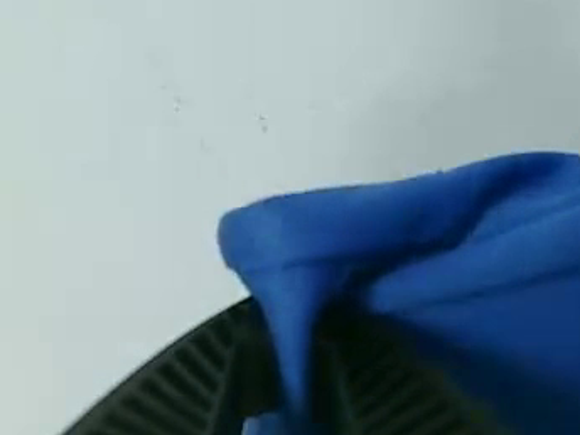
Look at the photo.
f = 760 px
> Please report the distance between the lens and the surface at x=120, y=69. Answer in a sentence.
The surface at x=120, y=69 sits 10.2 inches from the camera.
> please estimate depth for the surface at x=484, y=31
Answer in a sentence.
The camera sees the surface at x=484, y=31 at a depth of 10.7 inches.
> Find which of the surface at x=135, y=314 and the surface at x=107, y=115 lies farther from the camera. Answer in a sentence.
Between the surface at x=135, y=314 and the surface at x=107, y=115, the object deeper in the scene is the surface at x=135, y=314.
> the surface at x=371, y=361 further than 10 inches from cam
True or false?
False.
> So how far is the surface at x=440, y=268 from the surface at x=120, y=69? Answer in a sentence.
Between the surface at x=440, y=268 and the surface at x=120, y=69, the distance is 6.3 inches.
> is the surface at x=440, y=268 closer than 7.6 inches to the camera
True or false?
True.
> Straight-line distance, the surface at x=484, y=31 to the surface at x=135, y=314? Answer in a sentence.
The estimated distance from the surface at x=135, y=314 to the surface at x=484, y=31 is 7.0 inches.
